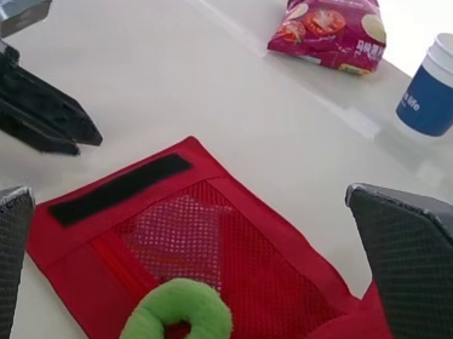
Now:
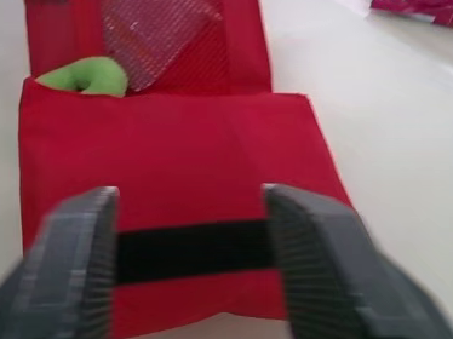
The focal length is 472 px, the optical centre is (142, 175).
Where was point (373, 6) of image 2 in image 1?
[270, 47]
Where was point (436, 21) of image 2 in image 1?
[322, 63]
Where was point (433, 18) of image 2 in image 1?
[319, 61]
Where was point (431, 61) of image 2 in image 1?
[316, 99]
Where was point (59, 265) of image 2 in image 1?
on the gripper
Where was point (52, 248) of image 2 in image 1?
on the gripper
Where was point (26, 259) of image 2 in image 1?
on the gripper
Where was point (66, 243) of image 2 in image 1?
on the gripper
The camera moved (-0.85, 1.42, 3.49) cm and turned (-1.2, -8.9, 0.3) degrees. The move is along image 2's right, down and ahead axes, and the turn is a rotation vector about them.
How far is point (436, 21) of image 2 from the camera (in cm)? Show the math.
In image 1: (322, 63)
Lens distortion: too large to triangulate
Depth by eye ≈ 51.5 cm
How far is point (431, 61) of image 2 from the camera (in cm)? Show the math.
In image 1: (316, 99)
Lens distortion: too large to triangulate
Depth by eye ≈ 46.7 cm
